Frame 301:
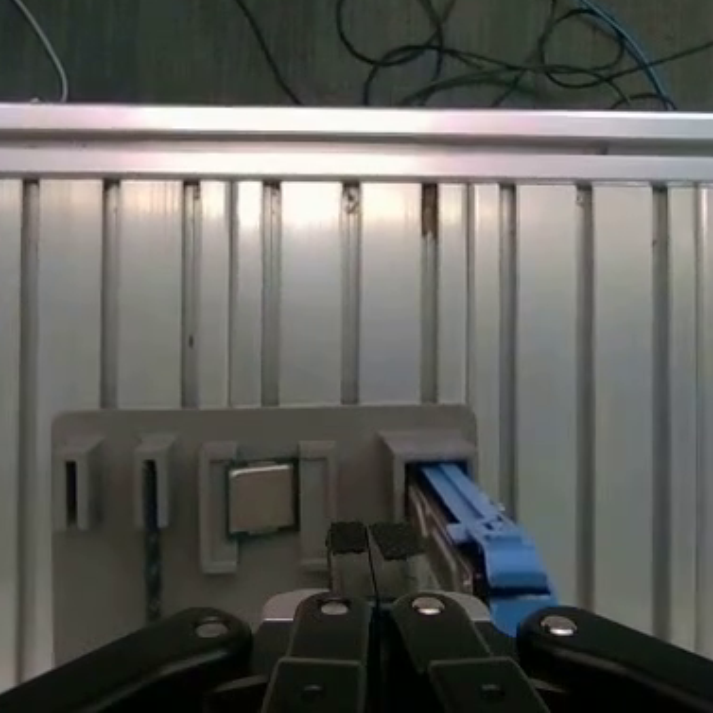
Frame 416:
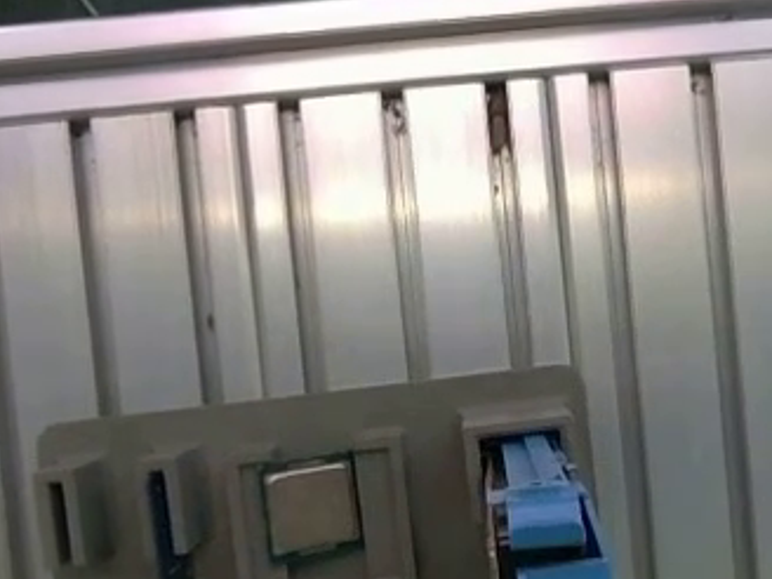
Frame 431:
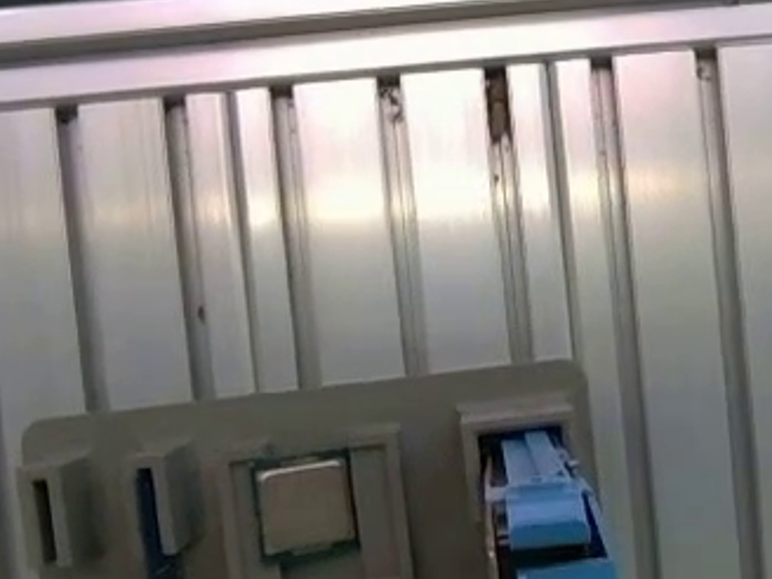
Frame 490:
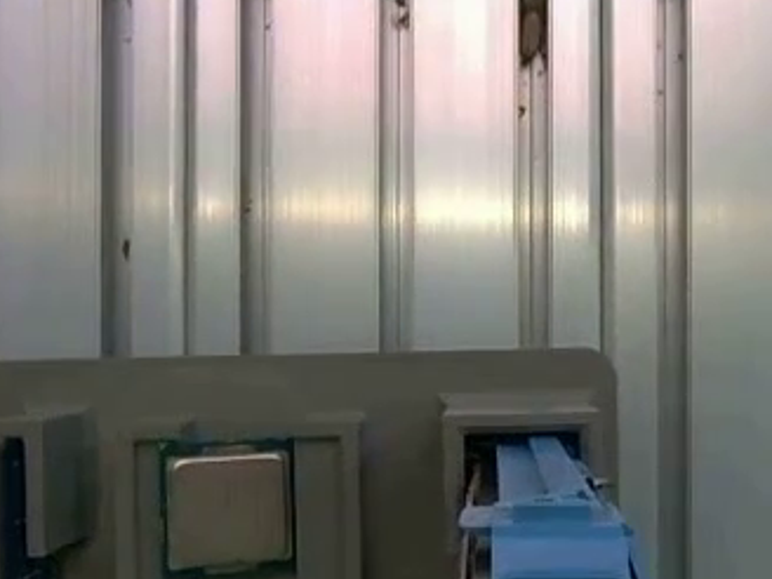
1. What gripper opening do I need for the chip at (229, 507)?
0.03 m
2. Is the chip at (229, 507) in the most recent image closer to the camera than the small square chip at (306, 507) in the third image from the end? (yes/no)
Yes
